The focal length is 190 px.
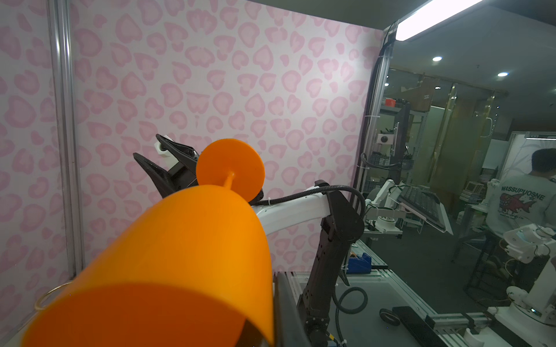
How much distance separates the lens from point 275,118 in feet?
2.38

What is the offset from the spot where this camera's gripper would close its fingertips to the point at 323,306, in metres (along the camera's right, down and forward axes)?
(0.125, 0.241, 0.362)

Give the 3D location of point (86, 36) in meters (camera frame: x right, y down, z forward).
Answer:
(-0.549, -0.386, 0.581)

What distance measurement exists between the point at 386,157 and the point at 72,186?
42.68 inches

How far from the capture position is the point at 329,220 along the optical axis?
42.1 cm

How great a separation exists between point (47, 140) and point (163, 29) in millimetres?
459

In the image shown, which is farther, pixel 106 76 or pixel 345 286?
pixel 345 286

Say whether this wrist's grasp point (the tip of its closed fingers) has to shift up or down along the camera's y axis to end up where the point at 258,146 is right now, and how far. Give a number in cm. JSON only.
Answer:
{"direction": "up", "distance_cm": 14.6}

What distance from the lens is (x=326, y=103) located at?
73.8 centimetres

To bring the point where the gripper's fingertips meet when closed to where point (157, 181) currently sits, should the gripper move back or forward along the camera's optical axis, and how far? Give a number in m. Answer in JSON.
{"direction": "forward", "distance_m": 0.202}

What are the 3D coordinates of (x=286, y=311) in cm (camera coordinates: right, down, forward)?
(0.6, 4.5, 6.9)

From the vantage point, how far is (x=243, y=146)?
0.546ft

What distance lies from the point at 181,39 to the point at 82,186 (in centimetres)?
56.7

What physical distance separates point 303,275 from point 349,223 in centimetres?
53.8

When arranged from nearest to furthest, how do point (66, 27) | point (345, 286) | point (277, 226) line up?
point (277, 226)
point (66, 27)
point (345, 286)

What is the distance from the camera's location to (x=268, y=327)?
2.31 inches

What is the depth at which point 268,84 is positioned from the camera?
701mm

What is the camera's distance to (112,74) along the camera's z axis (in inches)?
24.12

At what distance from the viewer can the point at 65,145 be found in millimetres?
604

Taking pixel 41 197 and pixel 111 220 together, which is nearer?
pixel 41 197

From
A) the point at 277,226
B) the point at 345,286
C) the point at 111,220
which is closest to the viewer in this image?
the point at 277,226

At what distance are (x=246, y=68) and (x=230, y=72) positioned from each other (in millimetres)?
57

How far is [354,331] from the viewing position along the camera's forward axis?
617 millimetres

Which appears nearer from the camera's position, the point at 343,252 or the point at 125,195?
the point at 343,252

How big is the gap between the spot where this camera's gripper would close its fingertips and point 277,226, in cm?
31.7

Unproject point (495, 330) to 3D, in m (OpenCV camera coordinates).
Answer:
(0.817, 0.532, 0.706)

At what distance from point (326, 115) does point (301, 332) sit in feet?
2.50
